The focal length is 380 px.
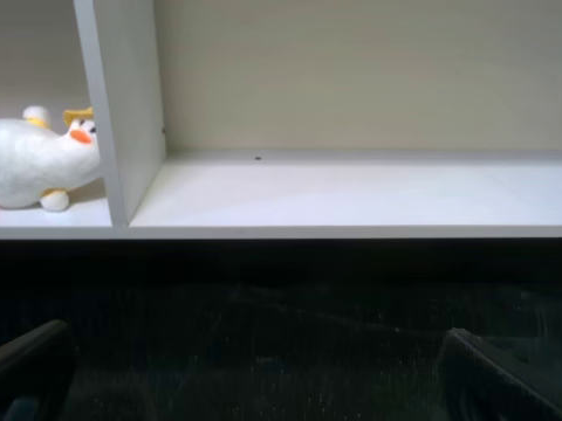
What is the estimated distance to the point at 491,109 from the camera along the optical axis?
48.9 centimetres

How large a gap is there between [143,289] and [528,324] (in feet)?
1.18

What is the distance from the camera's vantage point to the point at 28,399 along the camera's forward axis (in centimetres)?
7.6

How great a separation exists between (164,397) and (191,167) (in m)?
0.24

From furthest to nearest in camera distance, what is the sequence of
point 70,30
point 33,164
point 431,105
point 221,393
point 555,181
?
point 431,105 > point 555,181 > point 70,30 > point 33,164 > point 221,393

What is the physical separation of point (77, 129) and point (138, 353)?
196 mm

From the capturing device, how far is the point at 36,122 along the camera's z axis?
1.053ft

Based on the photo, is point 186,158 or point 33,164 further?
point 186,158

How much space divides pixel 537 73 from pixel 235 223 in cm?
41.4

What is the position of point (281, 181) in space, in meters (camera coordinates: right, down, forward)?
(0.000, -0.030, 0.398)

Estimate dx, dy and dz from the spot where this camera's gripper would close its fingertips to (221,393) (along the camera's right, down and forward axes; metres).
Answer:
(-0.037, 0.101, 0.174)

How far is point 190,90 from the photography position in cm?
44.8

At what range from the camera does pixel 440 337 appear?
335mm

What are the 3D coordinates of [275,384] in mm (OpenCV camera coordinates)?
(-4, 129, 283)

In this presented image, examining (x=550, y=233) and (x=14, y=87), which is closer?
(x=550, y=233)

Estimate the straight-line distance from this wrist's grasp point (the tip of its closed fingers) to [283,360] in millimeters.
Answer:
223

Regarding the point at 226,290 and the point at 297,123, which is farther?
the point at 297,123

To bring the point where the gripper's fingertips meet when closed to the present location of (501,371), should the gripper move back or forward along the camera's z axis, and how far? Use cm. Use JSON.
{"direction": "back", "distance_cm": 2.1}

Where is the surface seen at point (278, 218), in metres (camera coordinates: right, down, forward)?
(-0.003, 0.007, 0.328)

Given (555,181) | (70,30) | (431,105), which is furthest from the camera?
(431,105)

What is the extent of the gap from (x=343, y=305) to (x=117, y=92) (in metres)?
0.27

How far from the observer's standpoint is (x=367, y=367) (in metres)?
0.30

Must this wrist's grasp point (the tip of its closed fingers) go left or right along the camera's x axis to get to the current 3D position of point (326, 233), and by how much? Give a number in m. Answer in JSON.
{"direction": "right", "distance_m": 0.043}

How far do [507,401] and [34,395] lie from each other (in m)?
0.10

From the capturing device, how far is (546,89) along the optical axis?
0.48 m

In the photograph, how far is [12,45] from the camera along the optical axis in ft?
1.28

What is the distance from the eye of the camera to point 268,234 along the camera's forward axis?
319 millimetres
